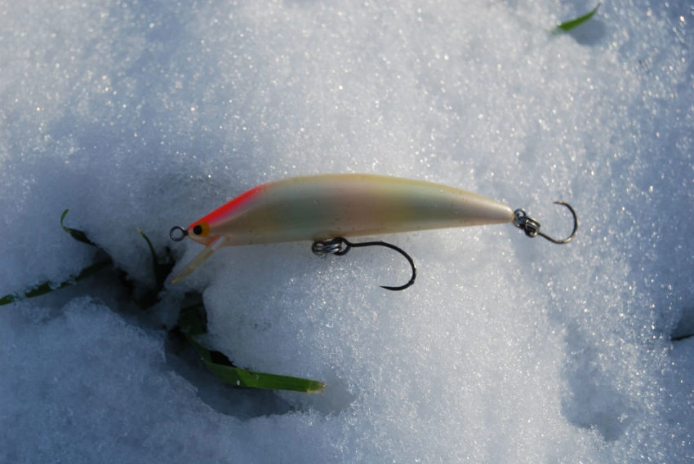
Input: how long is the fishing lure at (x=345, y=216) actually, not in the image
Roughly is fine. Reply in plain English.
Output: Best guess, 9cm.
Input: what depth is the green grass blade at (x=234, y=372) at
Roughly is fine. Reply in plain English.
Output: Approximately 22cm.
